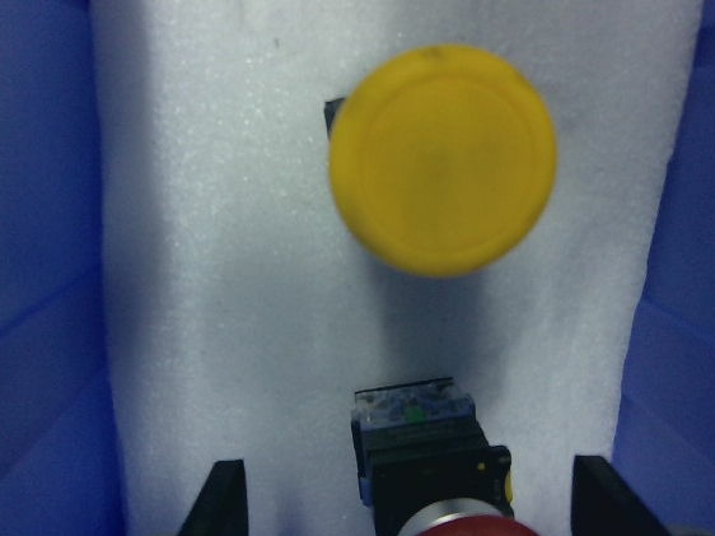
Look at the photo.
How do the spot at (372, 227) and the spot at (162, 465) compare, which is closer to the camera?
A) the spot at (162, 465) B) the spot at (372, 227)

B

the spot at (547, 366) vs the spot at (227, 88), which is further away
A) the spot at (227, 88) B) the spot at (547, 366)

B

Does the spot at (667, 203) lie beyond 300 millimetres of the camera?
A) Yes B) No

B

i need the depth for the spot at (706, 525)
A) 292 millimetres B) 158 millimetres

B

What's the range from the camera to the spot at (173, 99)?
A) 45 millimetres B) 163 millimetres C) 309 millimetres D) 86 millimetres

B

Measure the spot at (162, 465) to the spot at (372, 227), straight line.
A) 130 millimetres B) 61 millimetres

A

